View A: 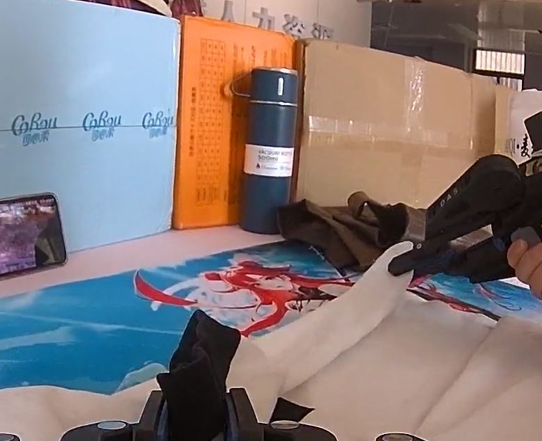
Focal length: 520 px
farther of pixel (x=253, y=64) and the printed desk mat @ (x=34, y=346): pixel (x=253, y=64)
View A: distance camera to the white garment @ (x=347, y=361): 322 mm
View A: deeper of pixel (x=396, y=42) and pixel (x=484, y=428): pixel (x=396, y=42)
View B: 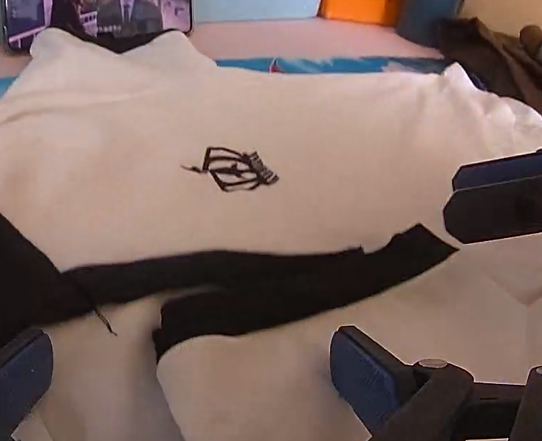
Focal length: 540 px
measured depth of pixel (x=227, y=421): 137 mm
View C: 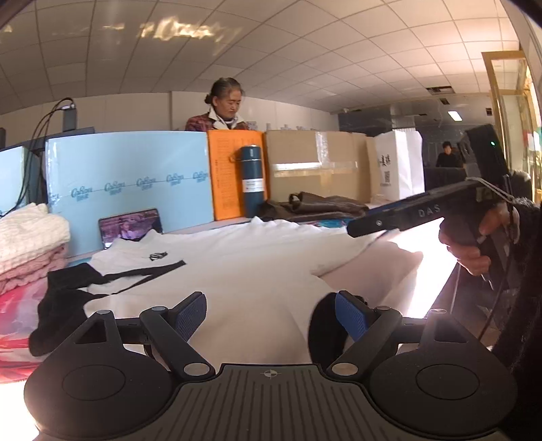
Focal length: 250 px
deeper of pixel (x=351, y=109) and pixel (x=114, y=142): pixel (x=351, y=109)
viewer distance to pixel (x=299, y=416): 44 mm
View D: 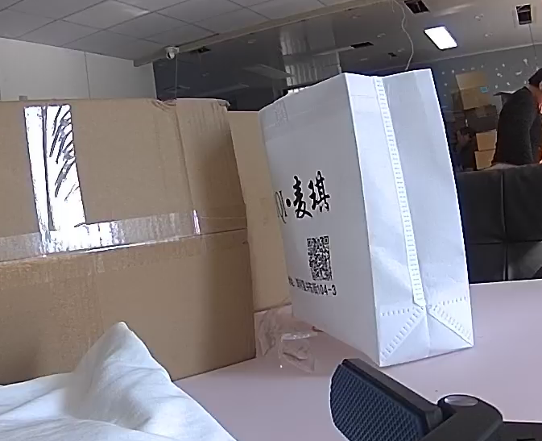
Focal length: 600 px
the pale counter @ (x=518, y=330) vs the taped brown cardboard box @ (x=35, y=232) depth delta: 79 mm
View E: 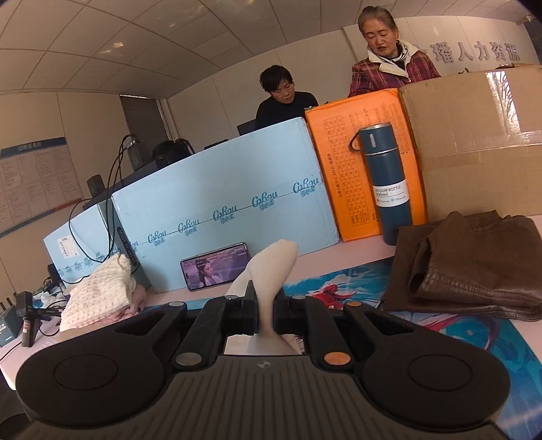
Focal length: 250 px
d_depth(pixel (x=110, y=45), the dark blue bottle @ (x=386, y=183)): 1420 mm
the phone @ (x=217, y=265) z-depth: 542 mm
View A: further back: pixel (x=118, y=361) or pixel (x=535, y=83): pixel (x=535, y=83)
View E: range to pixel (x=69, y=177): 2086 mm
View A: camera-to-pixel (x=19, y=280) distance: 415 mm
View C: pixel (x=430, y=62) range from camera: 2664 mm
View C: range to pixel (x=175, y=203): 640 mm
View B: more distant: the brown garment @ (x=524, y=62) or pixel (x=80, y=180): the brown garment @ (x=524, y=62)
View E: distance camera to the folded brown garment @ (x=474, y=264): 215 mm
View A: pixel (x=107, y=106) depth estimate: 528 mm
